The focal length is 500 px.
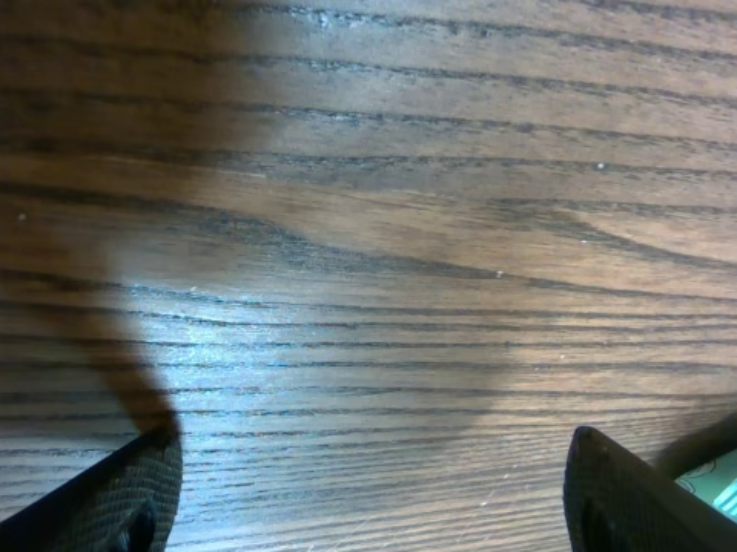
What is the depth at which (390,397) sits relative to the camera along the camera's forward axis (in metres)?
0.11

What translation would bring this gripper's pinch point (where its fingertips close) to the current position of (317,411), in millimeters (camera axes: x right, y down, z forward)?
(-9, -6, 9)

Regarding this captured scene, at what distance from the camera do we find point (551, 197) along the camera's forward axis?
96mm

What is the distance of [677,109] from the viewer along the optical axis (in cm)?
9.5

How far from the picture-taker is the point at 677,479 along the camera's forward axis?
0.17 metres

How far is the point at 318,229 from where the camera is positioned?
0.277 ft

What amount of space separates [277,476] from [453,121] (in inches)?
3.26

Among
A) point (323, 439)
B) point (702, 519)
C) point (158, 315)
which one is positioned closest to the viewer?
point (702, 519)

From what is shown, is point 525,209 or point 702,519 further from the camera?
point 525,209

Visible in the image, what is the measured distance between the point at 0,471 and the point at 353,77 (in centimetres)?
9.3

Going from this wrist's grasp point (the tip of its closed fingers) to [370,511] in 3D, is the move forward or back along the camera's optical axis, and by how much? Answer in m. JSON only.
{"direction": "forward", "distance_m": 0.032}

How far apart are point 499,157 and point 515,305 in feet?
0.11

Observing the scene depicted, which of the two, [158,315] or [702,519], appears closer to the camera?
[702,519]

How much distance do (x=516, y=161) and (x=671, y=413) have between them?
105 millimetres

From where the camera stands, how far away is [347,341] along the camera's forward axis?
9.8cm

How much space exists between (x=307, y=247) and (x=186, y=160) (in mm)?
24

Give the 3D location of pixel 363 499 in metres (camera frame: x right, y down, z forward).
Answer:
(-0.001, 0.055, 0.123)

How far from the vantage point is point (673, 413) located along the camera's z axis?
0.484ft

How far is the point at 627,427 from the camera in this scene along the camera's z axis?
14.3 cm

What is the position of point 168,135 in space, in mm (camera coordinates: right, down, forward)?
(-28, -20, 70)

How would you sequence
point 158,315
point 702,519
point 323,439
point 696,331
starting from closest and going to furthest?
point 702,519 → point 158,315 → point 323,439 → point 696,331

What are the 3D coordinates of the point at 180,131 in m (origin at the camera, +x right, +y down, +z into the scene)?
(-0.027, -0.021, 0.070)

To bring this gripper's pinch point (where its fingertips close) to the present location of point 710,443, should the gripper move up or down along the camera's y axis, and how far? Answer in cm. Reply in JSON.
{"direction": "down", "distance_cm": 2.1}

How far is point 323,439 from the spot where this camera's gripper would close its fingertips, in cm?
1.6

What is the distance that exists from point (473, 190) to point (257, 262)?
0.132ft

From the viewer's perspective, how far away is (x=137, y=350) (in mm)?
85

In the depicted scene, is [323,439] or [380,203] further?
[323,439]
